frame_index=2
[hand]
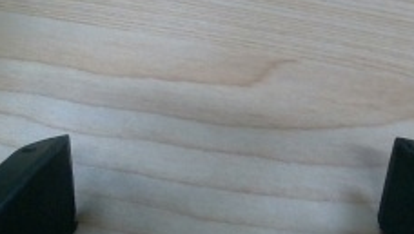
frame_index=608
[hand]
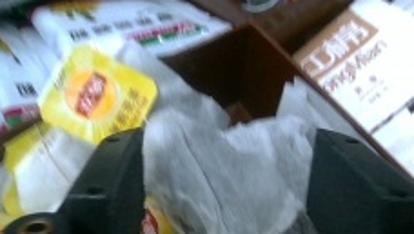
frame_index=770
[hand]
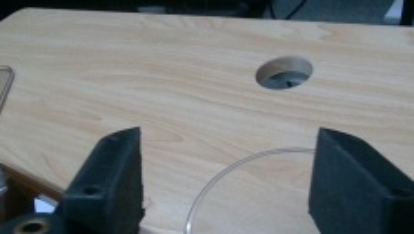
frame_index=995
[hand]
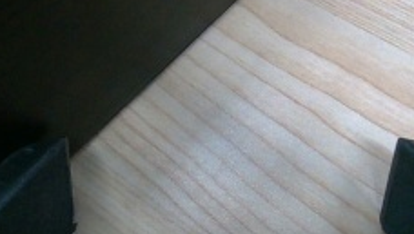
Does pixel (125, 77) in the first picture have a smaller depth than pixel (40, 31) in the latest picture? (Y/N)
N.

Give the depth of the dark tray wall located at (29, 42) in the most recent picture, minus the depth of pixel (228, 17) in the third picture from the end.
-9.1 cm.

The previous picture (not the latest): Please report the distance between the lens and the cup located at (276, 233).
Approx. 17.1 cm.

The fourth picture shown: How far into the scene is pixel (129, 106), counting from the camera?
Approx. 11.6 cm.

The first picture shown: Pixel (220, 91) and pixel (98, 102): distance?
Approx. 3.6 cm.

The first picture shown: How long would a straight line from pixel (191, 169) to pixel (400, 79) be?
Approx. 7.1 cm.

